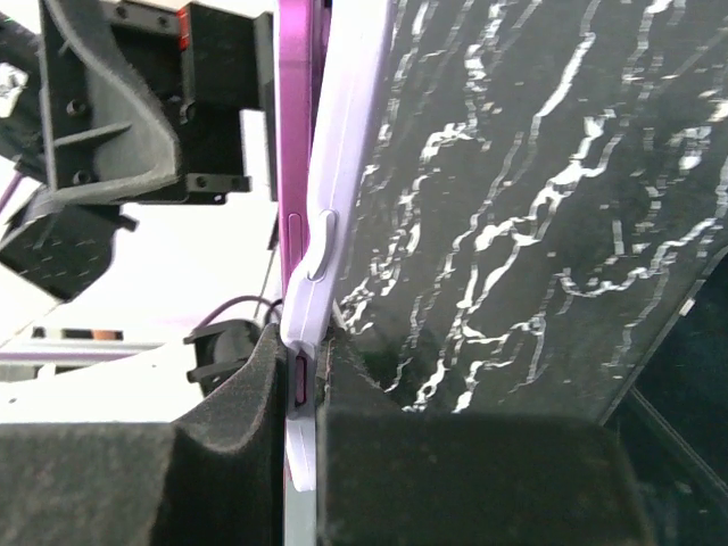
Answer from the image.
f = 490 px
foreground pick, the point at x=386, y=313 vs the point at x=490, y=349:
point at x=490, y=349
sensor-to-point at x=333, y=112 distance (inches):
3.7
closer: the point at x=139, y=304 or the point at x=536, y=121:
point at x=536, y=121
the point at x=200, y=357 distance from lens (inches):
17.4
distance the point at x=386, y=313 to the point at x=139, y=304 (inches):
18.5
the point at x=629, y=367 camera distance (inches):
9.4
